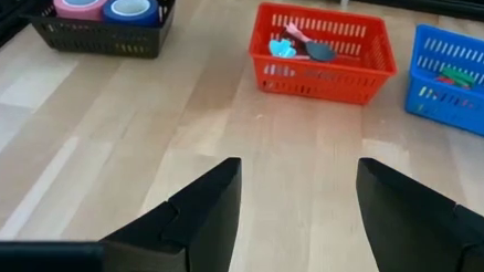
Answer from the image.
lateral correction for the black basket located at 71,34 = left
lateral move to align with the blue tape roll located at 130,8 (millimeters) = left: 170
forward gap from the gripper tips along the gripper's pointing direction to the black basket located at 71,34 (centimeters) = 31.2
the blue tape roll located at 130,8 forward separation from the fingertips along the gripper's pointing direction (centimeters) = 33.9
